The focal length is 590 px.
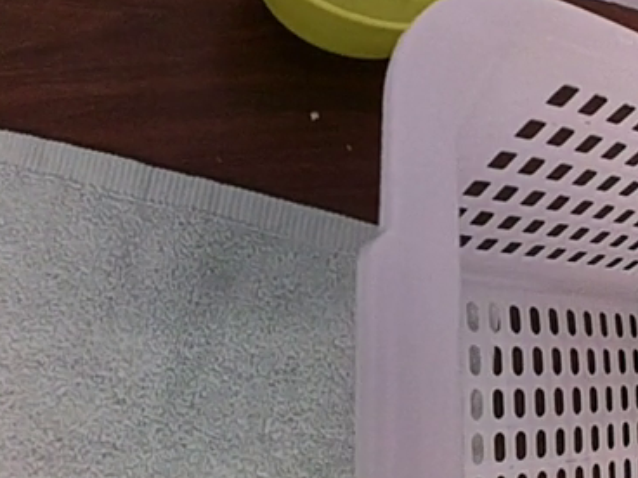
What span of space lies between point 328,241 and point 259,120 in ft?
0.190

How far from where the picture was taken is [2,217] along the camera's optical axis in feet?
0.662

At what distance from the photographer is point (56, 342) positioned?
7.67 inches

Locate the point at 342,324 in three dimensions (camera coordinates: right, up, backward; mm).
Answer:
(9, -32, -221)

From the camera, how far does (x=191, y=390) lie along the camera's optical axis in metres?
0.202

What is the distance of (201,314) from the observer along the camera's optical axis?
0.689 ft

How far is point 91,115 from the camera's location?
8.72 inches

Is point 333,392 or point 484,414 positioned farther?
point 333,392

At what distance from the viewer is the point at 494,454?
0.168m

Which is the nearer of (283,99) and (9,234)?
(9,234)

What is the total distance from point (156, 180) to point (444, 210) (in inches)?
6.16

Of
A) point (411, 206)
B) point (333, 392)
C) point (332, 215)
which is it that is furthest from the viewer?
point (332, 215)

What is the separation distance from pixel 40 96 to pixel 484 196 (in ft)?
0.586

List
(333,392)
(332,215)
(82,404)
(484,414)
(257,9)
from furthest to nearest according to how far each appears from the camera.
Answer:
(257,9)
(332,215)
(333,392)
(82,404)
(484,414)

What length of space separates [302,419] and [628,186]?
0.137 metres

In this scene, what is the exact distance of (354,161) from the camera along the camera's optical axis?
24.3 centimetres

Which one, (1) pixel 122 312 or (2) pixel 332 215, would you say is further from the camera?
(2) pixel 332 215

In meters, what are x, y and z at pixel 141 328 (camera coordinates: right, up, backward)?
(-0.064, -0.031, -0.204)

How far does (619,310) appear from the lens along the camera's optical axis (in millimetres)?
201

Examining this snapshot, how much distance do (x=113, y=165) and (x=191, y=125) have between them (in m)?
0.035

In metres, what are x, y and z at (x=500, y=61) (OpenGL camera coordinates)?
(0.033, 0.034, -0.103)

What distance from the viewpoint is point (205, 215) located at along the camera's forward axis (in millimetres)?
221

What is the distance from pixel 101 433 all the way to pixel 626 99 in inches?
7.50
